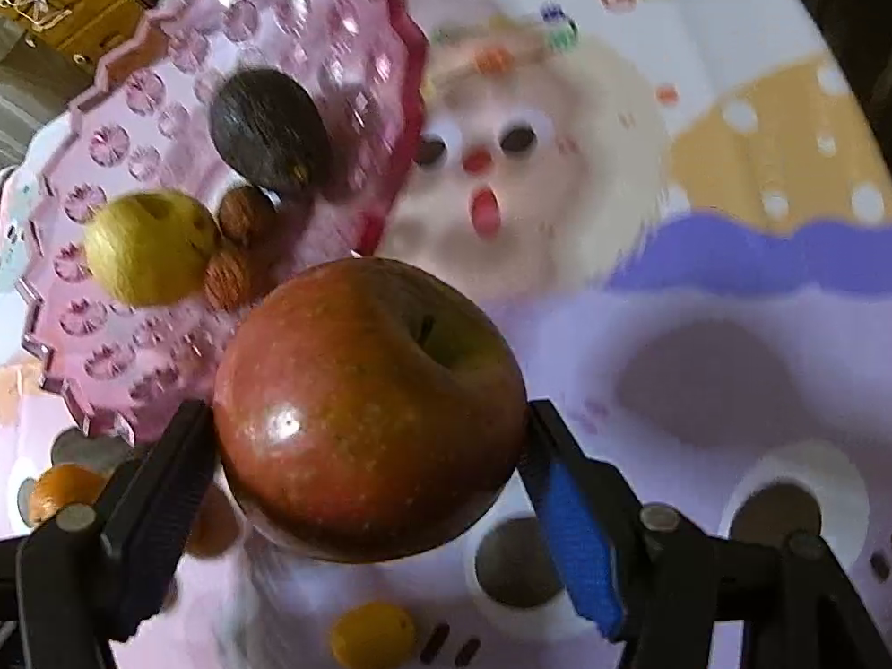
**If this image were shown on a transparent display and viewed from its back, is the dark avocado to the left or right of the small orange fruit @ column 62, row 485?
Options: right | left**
left

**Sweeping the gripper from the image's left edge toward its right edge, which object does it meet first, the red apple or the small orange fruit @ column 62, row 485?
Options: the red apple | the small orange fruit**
the small orange fruit

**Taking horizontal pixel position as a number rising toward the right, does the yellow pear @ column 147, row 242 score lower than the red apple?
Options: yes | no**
yes

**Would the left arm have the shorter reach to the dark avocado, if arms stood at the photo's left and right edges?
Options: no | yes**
yes

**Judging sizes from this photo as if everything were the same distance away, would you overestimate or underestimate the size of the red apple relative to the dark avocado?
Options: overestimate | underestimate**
overestimate

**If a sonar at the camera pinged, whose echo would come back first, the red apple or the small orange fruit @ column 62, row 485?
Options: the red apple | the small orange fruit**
the red apple

